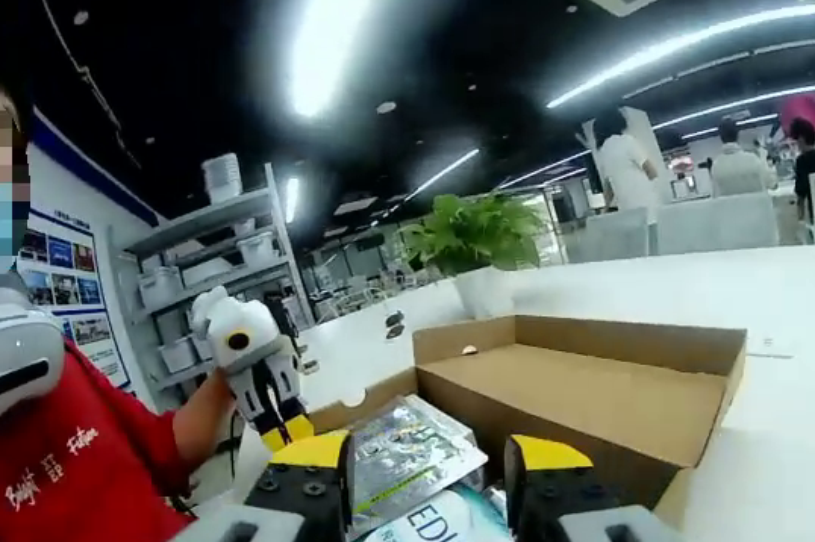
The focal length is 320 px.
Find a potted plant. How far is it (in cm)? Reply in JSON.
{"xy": [477, 238], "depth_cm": 73.0}
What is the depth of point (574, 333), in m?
0.32
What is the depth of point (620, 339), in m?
0.27
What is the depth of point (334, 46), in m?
1.69
